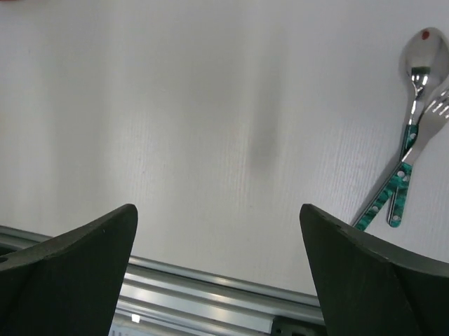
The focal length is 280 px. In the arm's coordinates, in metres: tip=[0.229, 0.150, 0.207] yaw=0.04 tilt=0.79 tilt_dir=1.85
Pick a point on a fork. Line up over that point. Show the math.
Fork: pixel (436, 115)
Where the gripper would land: (255, 169)
Error right in the picture ≈ 0.187 m
Error up in the picture ≈ 0.064 m
Picture right, in the arm's axes = (cos(yaw), sin(yaw)) = (cos(0.04), sin(0.04)) = (0.999, 0.040)
Picture up, in the arm's axes = (-sin(yaw), cos(yaw)) = (-0.040, 0.999)
Move = error right × picture right + error up × picture up = 0.187 × (0.999, 0.040) + 0.064 × (-0.040, 0.999) = (0.184, 0.071) m
Goal = tip + move = (0.229, 0.150) + (0.184, 0.071) = (0.413, 0.221) m
Length of the move = √(0.184² + 0.071²) = 0.197 m
Lined up before the move (within 0.02 m)? 0.197 ≥ 0.02, so no
